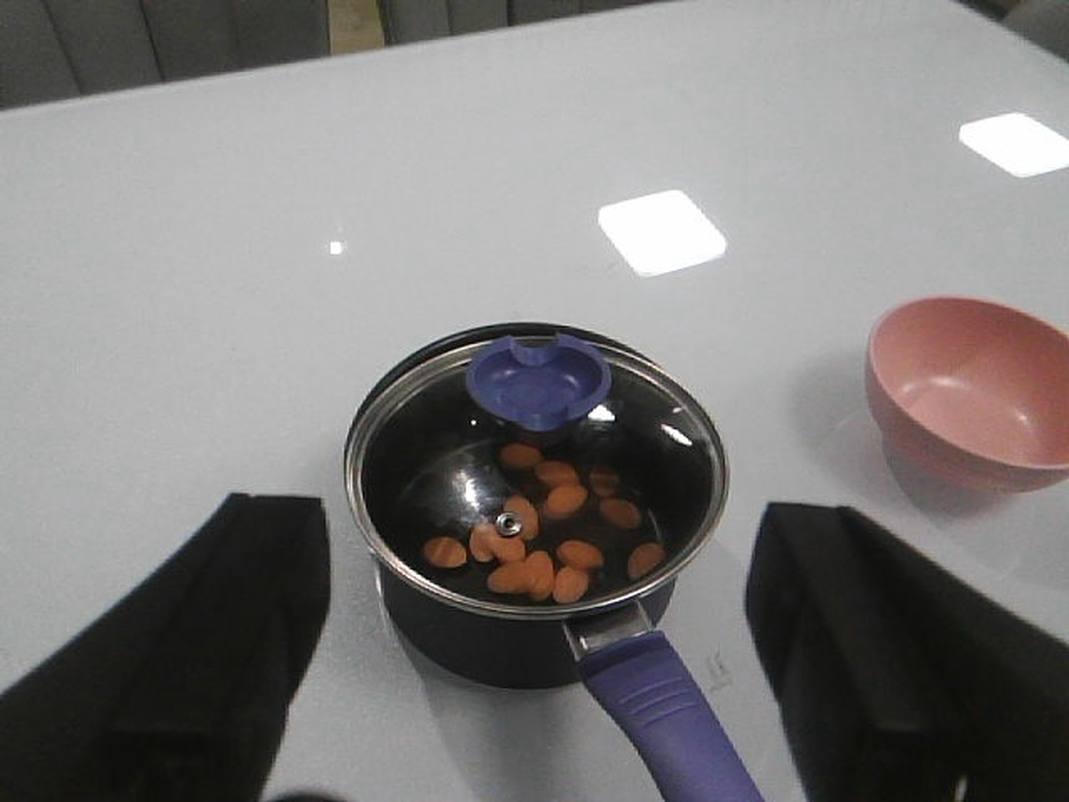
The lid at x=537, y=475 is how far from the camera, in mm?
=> 391 millimetres
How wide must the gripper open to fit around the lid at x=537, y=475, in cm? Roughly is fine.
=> 17 centimetres
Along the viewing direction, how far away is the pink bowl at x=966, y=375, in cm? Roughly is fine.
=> 51 centimetres
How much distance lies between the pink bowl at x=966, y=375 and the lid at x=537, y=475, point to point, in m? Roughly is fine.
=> 0.29 metres
